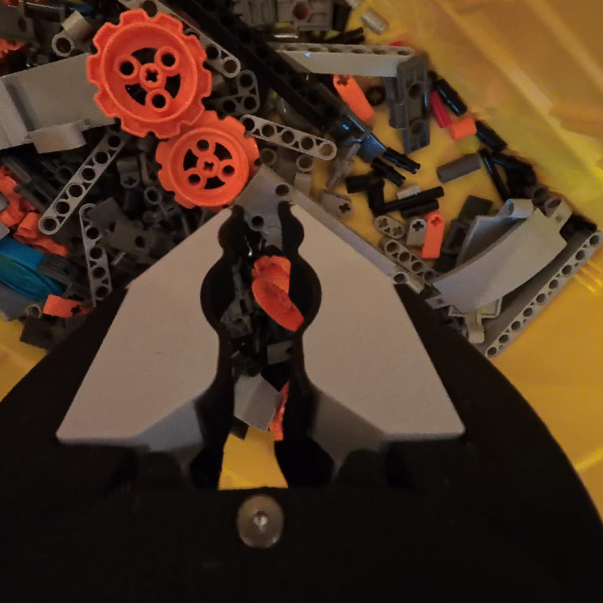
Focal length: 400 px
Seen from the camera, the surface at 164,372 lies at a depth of 75 mm.
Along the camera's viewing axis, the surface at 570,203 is 169 mm out.
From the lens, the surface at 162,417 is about 68 mm away.
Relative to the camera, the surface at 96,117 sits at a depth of 129 mm.
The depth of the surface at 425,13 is 111 mm.
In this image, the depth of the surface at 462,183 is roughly 175 mm.
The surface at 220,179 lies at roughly 154 mm from the camera.
